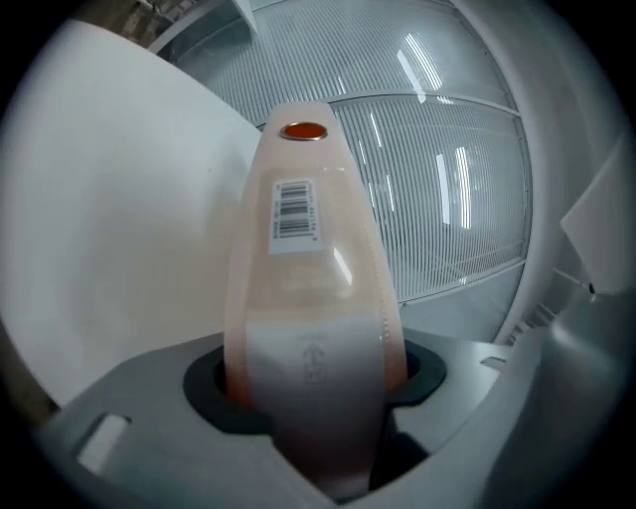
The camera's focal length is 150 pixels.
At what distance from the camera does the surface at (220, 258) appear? Roughly 15.3 centimetres.
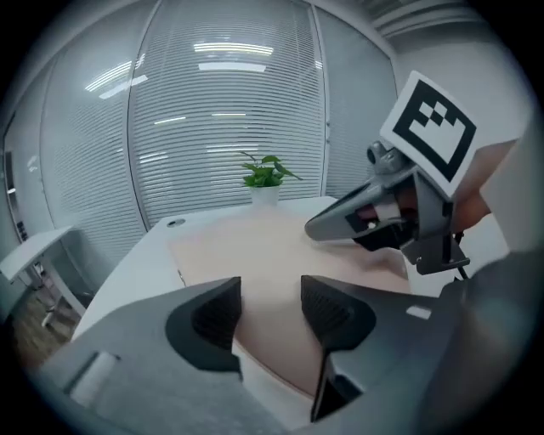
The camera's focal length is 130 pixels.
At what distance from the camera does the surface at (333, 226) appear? Roughly 12.4 centimetres.
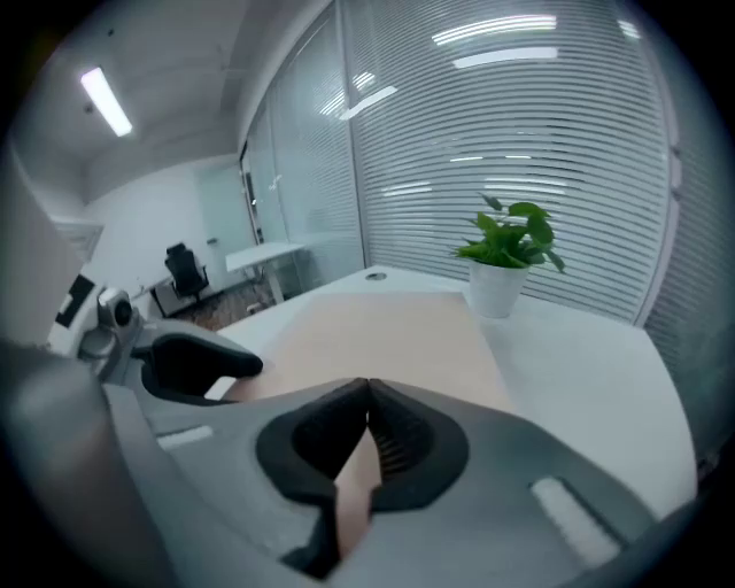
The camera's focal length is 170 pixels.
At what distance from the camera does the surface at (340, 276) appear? Roughly 114.0 centimetres.
